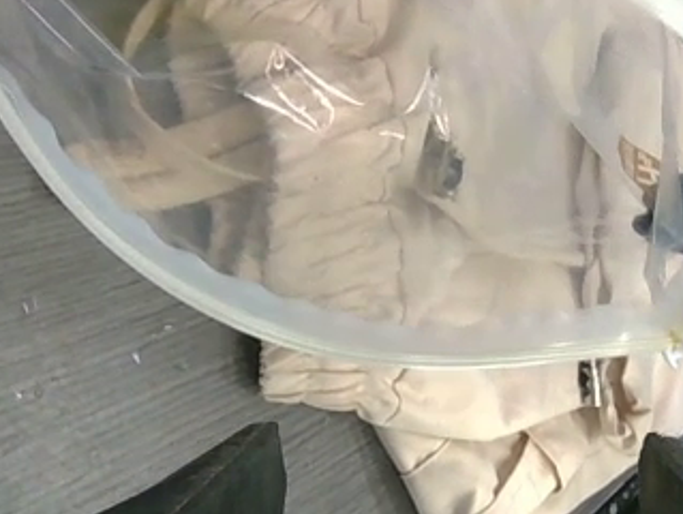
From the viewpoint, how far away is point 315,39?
0.847ft

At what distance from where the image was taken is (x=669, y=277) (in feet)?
0.671

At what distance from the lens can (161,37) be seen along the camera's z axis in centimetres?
25.6

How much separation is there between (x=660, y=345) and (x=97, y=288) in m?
0.154

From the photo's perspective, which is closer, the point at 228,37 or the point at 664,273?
the point at 664,273

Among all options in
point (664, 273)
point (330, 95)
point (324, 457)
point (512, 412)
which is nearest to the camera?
point (664, 273)

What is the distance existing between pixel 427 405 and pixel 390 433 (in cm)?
2.5

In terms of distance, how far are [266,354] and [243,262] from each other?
1.20 inches

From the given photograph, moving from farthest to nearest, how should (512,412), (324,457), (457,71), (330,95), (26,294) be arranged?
(512,412) > (324,457) > (457,71) > (330,95) > (26,294)

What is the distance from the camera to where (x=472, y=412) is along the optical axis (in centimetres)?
30.4

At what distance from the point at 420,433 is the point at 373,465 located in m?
0.031

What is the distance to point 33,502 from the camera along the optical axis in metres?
0.230

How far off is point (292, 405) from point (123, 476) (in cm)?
6.5

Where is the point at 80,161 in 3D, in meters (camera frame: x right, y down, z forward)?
(-0.068, -0.024, 0.238)

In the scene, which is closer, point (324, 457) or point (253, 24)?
point (253, 24)

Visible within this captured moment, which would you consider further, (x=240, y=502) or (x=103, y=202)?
(x=103, y=202)

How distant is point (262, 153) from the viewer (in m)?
0.250

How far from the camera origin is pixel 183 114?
253 mm

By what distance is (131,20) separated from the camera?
256 millimetres

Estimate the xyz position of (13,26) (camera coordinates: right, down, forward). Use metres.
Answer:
(-0.081, -0.057, 0.234)

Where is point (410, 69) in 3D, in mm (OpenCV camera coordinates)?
(22, -58, 272)

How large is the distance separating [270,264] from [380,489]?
0.367 ft

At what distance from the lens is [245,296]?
0.264 meters
